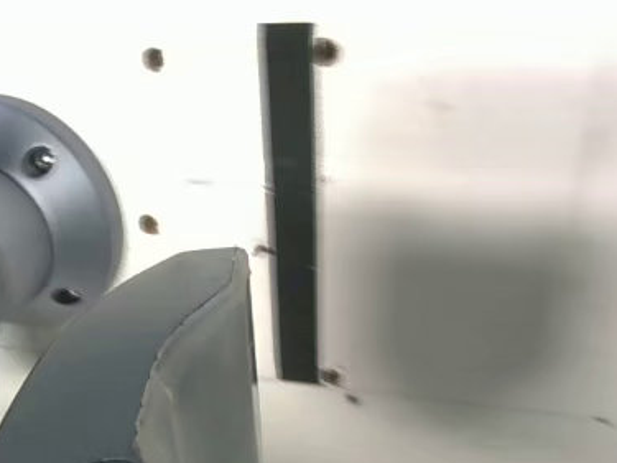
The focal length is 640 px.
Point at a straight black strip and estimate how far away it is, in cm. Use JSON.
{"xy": [287, 73], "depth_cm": 22.7}
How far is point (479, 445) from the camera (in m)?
0.282
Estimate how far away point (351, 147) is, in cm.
23.4
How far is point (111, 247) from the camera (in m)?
0.274
